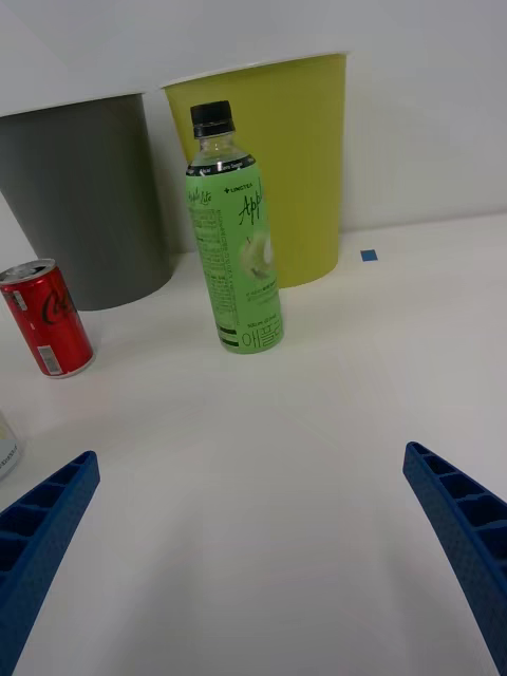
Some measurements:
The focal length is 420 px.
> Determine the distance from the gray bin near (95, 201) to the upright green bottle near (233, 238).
8.7 in
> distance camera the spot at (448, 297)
16.6 in
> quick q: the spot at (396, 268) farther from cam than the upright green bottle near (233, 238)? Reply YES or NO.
YES
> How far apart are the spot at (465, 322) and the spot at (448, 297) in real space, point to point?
2.1 in
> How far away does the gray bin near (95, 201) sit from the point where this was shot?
18.1 in
